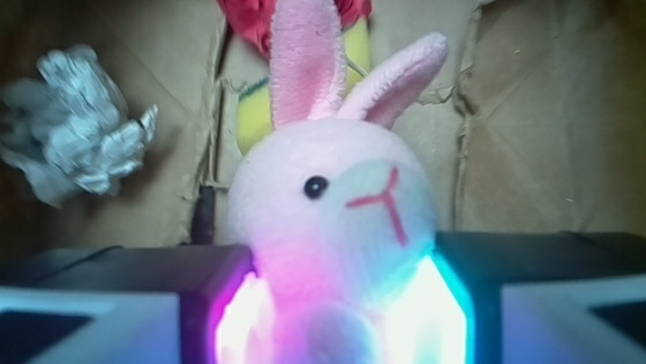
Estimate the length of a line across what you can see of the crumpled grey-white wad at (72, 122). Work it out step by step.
Real span ≈ 4.6 cm
Edge pixels: (21, 170), (115, 83)
Span in pixels = √((115 − 21)² + (170 − 83)²) = 128 px
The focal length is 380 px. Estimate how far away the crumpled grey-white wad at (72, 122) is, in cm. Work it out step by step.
Depth = focal length × real span ÷ span in pixels = 380 × 4.6 ÷ 128 = 13.7 cm
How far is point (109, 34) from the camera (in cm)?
17.6
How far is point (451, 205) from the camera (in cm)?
15.9
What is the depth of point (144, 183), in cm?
16.4
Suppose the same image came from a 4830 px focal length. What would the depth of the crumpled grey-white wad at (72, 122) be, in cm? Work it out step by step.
Depth = focal length × real span ÷ span in pixels = 4830 × 4.6 ÷ 128 = 173.6 cm
